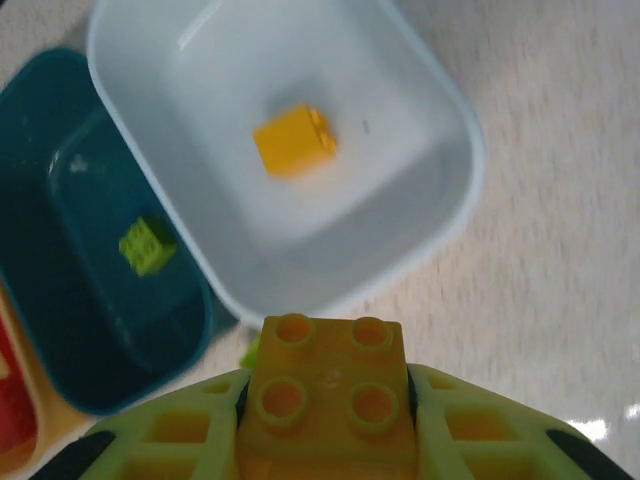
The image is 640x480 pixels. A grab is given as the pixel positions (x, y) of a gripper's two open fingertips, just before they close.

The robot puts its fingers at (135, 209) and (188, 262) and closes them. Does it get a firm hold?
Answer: Yes

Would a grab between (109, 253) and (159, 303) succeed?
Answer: No

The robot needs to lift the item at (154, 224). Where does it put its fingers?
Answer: [[126, 223], [178, 275]]

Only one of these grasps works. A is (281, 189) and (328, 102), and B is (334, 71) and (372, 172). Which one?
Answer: A

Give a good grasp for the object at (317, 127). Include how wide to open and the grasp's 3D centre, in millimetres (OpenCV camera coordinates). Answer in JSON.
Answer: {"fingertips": [[290, 109], [319, 185]], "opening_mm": 56, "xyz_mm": [-11, -64, 261]}

